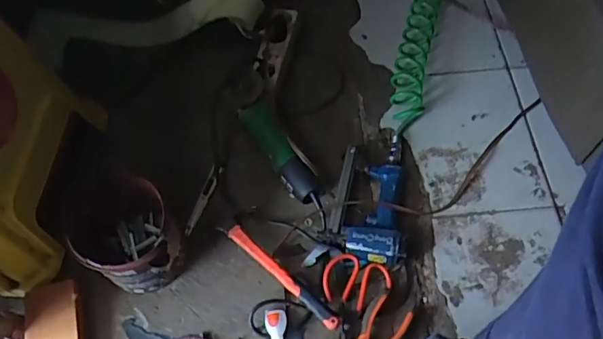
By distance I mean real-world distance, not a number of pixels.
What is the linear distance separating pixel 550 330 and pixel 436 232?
61.6 centimetres

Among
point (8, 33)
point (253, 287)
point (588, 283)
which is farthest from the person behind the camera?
point (253, 287)

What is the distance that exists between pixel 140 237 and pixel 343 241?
323 millimetres

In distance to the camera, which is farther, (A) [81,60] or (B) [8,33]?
(A) [81,60]

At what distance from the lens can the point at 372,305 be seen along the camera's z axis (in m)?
0.80

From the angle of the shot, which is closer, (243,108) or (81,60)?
(243,108)

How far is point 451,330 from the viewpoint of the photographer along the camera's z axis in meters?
0.79

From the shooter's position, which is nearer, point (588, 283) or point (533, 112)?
point (588, 283)

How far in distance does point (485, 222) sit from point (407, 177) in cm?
14.8

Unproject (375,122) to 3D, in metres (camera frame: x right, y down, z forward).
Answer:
(0.141, -0.091, 1.001)

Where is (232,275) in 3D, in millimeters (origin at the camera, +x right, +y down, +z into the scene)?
(-111, 171, 842)

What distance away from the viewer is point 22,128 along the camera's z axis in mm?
739

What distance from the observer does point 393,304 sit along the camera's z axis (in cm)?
82.7

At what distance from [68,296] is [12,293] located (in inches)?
3.59

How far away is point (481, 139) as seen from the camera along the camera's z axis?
952mm

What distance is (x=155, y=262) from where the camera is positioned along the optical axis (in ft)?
2.45

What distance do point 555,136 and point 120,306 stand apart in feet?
2.61

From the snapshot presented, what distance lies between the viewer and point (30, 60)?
2.477ft

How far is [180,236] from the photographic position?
81.6cm

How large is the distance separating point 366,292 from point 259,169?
275 millimetres

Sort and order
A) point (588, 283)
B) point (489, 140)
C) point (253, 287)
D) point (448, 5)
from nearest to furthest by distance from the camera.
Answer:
point (588, 283)
point (253, 287)
point (489, 140)
point (448, 5)

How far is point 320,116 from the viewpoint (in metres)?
1.03

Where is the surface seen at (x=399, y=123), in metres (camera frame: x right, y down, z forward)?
(0.181, -0.084, 0.961)
